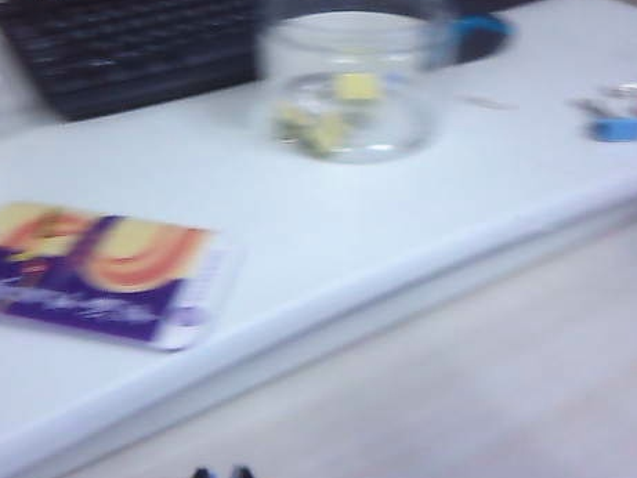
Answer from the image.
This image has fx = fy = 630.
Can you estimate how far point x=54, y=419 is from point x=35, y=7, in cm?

33 cm

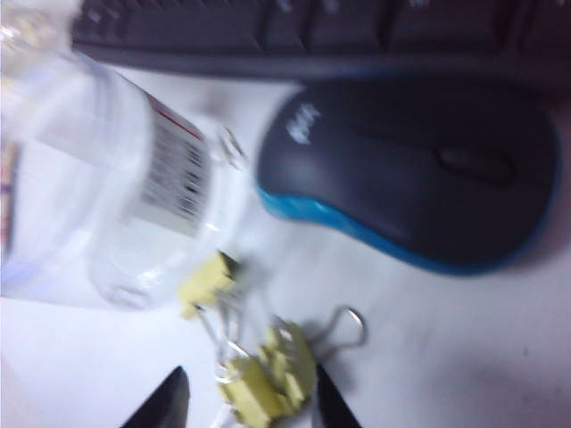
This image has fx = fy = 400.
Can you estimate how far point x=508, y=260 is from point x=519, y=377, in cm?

3 cm

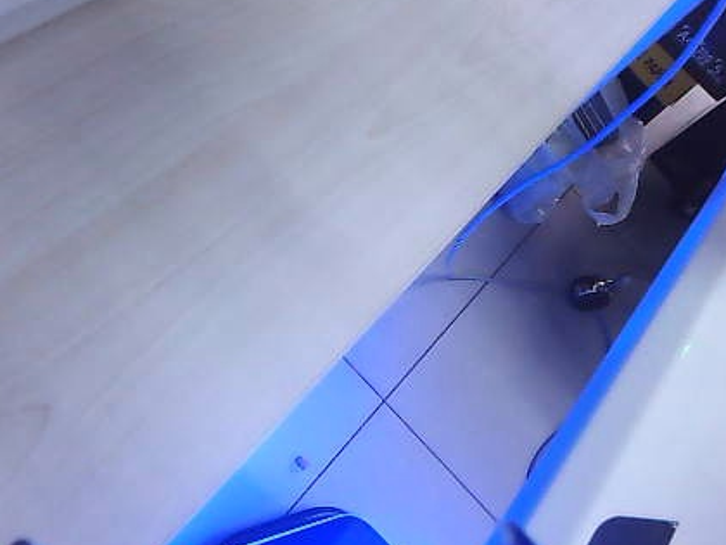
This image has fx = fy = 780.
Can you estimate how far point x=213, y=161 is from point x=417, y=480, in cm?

86 cm

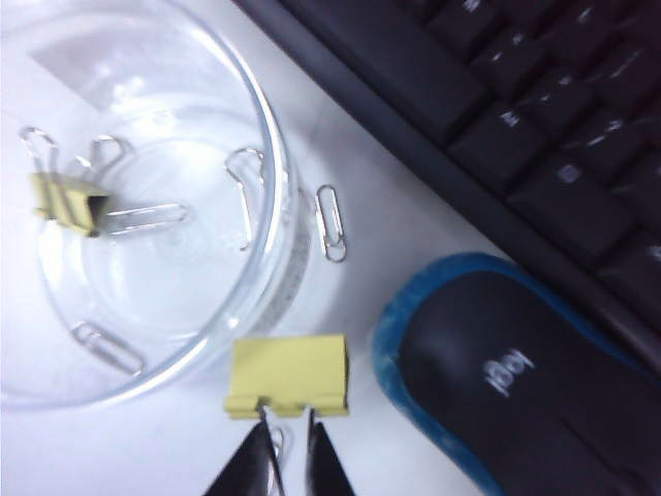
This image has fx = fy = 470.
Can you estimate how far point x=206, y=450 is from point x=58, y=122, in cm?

13 cm

